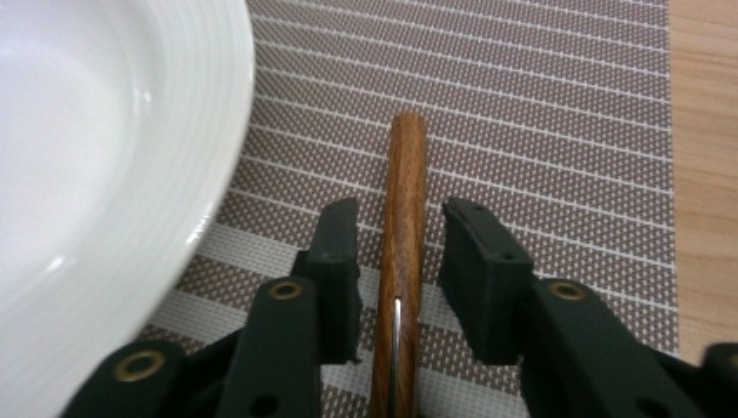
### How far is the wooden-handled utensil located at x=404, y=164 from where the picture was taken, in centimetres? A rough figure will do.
about 10 centimetres

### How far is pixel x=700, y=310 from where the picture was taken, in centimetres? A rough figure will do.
about 10 centimetres

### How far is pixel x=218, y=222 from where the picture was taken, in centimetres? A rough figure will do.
about 12 centimetres

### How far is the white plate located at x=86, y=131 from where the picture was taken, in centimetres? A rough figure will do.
about 12 centimetres

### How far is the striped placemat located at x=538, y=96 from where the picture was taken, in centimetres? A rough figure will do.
about 13 centimetres

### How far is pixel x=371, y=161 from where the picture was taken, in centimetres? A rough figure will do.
about 13 centimetres

